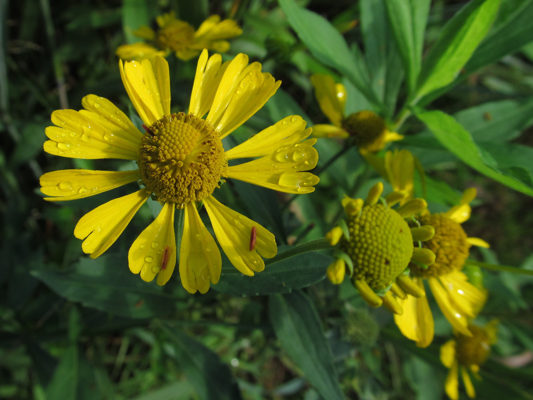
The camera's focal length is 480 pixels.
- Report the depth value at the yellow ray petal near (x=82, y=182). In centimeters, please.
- 6.9 cm
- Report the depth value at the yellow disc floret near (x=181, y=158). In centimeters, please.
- 7.0 cm
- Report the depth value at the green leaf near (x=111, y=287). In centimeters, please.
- 8.9 cm
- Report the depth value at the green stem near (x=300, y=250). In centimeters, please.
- 6.3 cm
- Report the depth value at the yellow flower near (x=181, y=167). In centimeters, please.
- 7.0 cm
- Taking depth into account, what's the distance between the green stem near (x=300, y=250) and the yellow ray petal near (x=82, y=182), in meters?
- 0.033 m
